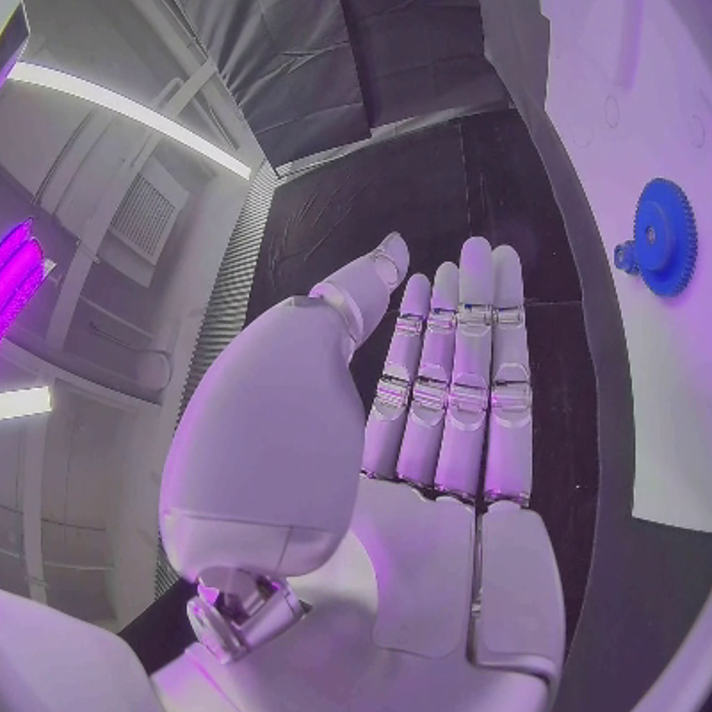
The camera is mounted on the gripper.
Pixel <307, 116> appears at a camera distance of 101.7 centimeters.
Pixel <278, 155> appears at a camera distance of 124.4 centimeters.
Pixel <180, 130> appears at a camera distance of 104.2 centimeters.
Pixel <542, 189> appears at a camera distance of 64.4 centimeters.
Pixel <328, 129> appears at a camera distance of 108.0 centimeters.
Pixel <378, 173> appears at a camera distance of 99.5 centimeters.
